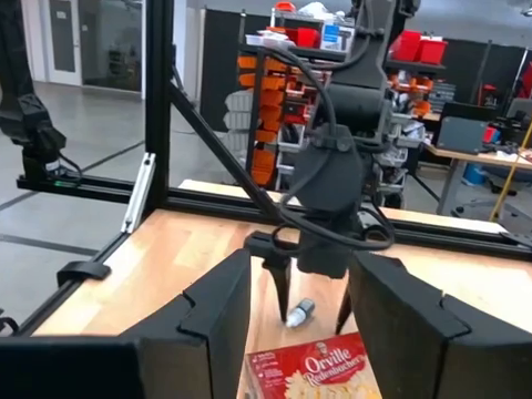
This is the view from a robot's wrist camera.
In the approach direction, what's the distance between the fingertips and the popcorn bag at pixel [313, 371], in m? 0.170 m
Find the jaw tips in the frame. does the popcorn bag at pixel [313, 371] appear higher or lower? lower
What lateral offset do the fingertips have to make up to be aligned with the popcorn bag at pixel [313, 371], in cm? 3.6 cm to the right
